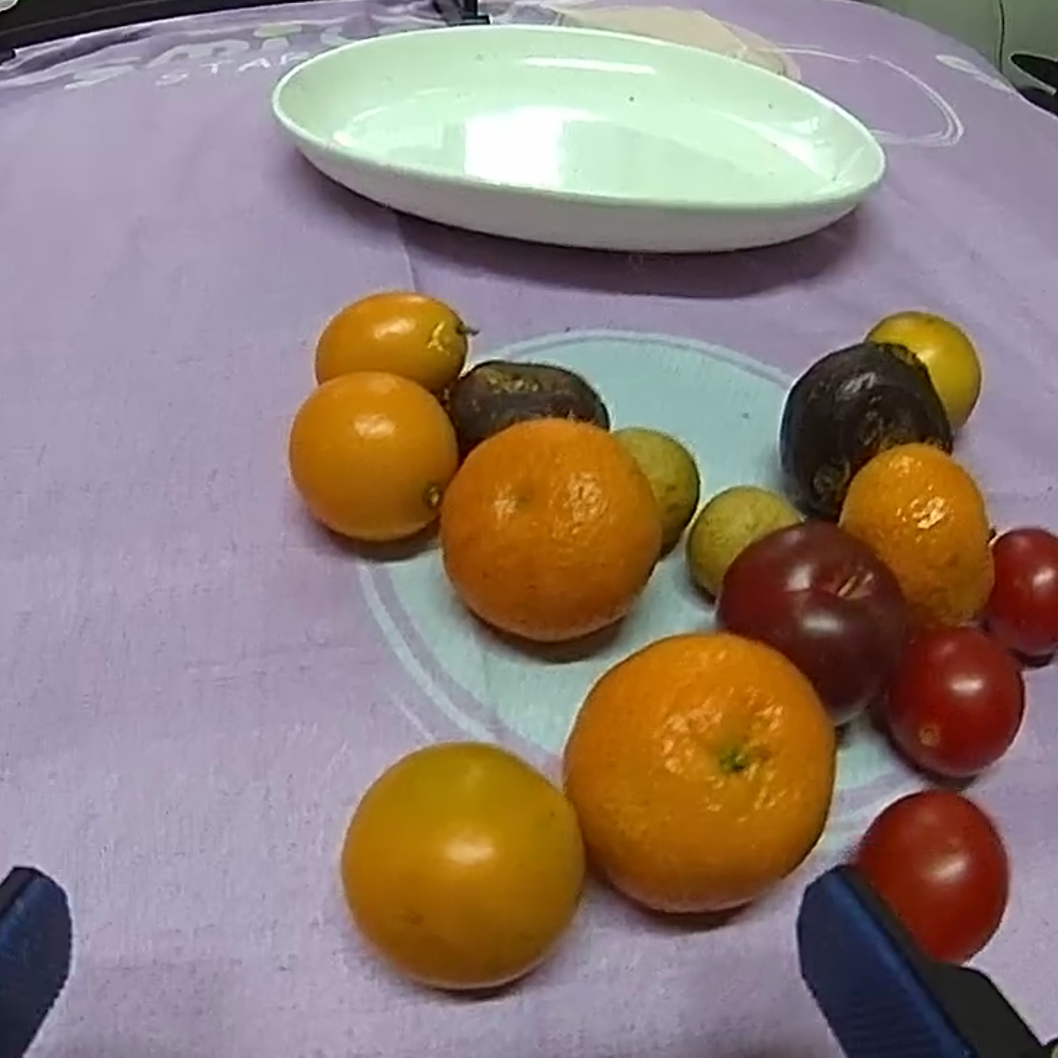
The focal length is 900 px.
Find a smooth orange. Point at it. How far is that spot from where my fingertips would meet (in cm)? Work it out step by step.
Where the fingertips would meet: at (428, 852), depth ≈ 13.1 cm
Smooth orange: at (461, 866), depth ≈ 12.0 cm
Forward = object depth - fingertip depth = 12.0 - 13.1 = -1.1 cm
Right of the fingertips ≈ 0.5 cm
Down from the fingertips ≈ -0.1 cm
Straight-line distance = √(forward² + right² + down²) = √((-1.1)² + 0.5² + (-0.1)²) = 1.2 cm
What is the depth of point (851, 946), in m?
0.09
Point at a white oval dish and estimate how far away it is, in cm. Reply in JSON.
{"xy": [577, 134], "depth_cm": 35.3}
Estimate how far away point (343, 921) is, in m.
0.14
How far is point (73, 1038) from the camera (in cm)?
12.9
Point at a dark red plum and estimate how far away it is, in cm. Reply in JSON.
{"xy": [813, 609], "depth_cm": 14.7}
